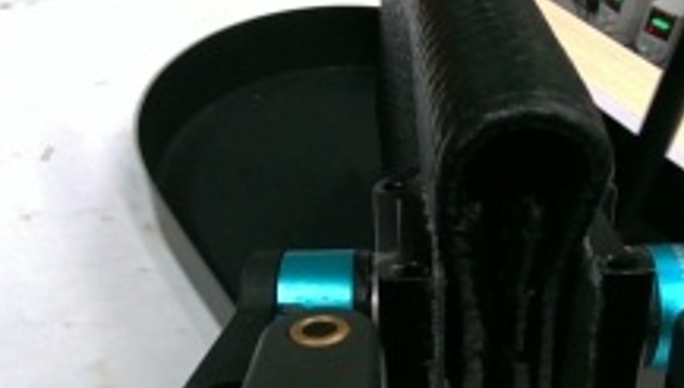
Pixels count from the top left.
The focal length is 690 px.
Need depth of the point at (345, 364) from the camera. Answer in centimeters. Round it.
about 7 cm
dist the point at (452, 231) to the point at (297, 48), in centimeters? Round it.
about 24 cm
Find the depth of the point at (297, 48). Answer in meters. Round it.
about 0.31 m
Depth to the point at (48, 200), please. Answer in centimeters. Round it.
about 25 cm
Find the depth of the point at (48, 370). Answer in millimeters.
about 201 mm
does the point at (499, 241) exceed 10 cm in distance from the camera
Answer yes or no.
no
